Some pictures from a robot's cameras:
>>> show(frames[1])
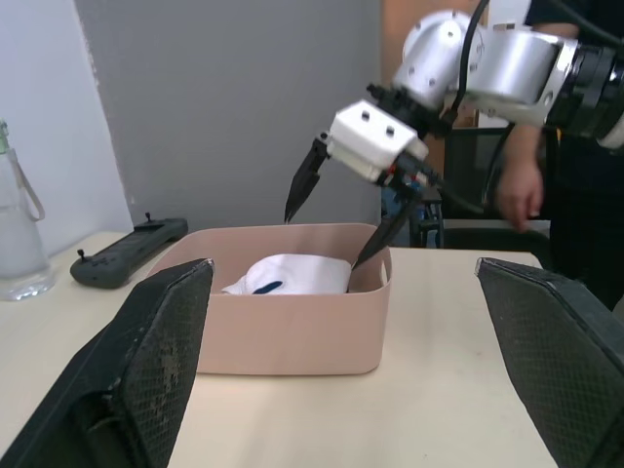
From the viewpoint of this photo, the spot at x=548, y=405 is 7.3 centimetres away.
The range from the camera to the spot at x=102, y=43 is 71.9 centimetres.
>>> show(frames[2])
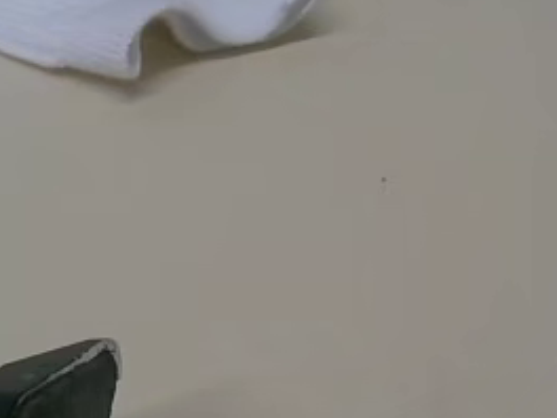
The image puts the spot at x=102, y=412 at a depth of 9.2 centimetres.
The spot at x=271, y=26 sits 20.2 centimetres from the camera.
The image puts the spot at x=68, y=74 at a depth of 19.6 centimetres.
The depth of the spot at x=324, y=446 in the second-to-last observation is 28.8 centimetres.
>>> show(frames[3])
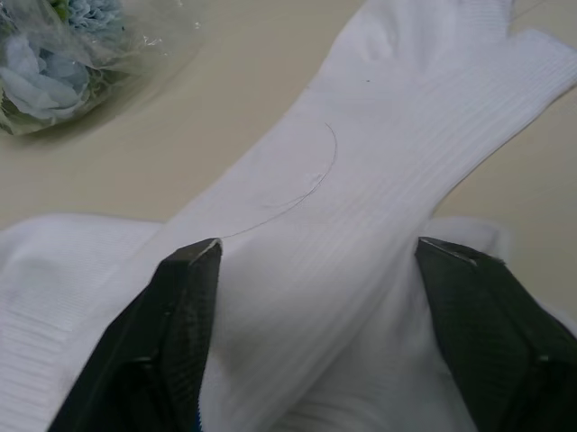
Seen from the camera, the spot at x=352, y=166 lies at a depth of 13.1 centimetres.
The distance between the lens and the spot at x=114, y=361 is 5.6 centimetres.
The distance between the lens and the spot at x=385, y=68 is 16.2 centimetres.
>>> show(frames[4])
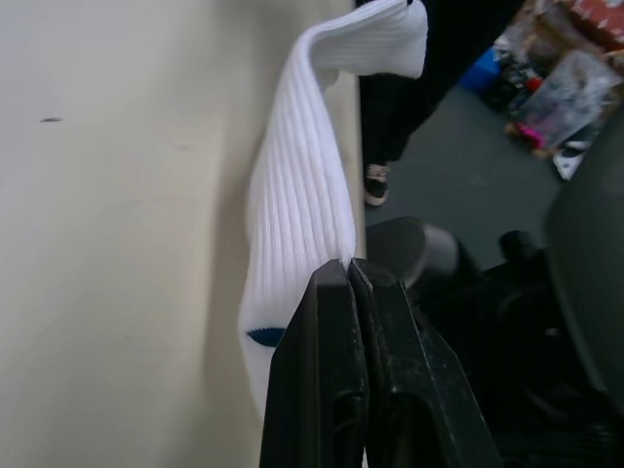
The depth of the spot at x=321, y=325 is 6.5 centimetres.
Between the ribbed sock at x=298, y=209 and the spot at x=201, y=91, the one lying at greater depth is the spot at x=201, y=91.
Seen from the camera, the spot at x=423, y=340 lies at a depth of 6.6 centimetres.
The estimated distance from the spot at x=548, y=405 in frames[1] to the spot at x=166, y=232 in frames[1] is 67.5 centimetres.
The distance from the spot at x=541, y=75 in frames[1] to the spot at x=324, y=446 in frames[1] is 31.2 centimetres.
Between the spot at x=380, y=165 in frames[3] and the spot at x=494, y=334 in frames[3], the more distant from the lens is the spot at x=380, y=165 in frames[3].
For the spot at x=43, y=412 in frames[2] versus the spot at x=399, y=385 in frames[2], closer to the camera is the spot at x=43, y=412 in frames[2].
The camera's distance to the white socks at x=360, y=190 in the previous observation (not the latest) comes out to 12.3 centimetres.
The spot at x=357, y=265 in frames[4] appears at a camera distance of 8.5 centimetres.
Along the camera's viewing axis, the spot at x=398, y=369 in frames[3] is 8.2 centimetres out.
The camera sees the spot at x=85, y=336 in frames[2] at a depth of 13.0 centimetres.
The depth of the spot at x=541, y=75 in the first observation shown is 26.9 centimetres.
